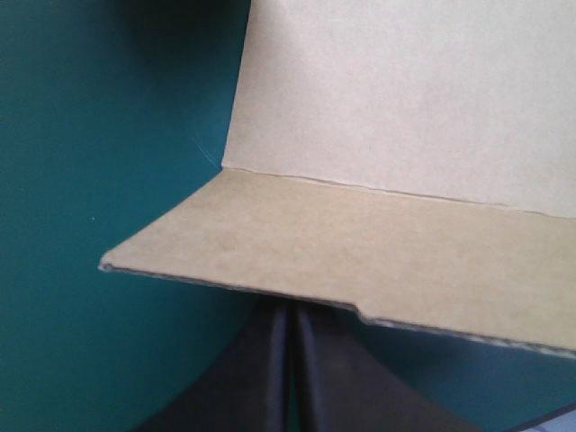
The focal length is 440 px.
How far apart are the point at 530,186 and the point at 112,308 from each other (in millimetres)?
179

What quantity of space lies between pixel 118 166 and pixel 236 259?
0.12 meters

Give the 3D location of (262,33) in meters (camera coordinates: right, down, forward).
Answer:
(-0.010, -0.070, 0.195)

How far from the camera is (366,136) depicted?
0.612 feet

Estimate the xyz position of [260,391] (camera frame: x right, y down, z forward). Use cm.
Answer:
(-0.4, 3.0, 6.9)

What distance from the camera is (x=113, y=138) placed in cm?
20.0

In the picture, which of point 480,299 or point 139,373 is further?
point 139,373

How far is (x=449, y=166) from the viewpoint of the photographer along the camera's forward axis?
182 millimetres

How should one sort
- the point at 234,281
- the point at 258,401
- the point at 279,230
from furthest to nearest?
the point at 279,230 → the point at 234,281 → the point at 258,401

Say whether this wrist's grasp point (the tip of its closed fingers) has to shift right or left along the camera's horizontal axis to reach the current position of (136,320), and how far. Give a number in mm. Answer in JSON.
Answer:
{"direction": "left", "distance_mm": 65}

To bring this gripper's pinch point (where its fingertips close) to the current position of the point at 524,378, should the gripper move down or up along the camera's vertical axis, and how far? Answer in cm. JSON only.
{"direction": "down", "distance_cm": 3.8}

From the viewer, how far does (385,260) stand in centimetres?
11.2

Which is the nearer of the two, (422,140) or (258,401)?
(258,401)

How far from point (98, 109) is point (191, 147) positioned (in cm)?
4.7

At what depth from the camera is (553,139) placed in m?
0.18

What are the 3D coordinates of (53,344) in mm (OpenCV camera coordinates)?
(-100, 65, 194)

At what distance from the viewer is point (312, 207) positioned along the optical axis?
0.496 ft

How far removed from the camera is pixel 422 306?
91 millimetres

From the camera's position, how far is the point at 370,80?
188mm

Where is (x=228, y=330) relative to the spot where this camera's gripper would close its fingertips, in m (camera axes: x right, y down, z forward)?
(-0.025, 0.025, 0.065)

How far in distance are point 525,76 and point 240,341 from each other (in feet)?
0.53

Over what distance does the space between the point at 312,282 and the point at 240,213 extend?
4.7cm

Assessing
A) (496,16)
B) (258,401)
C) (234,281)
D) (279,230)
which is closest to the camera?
(258,401)

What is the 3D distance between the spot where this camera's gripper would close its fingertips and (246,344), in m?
0.04

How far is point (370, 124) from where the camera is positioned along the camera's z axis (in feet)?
0.61

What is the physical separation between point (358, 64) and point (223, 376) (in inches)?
5.88
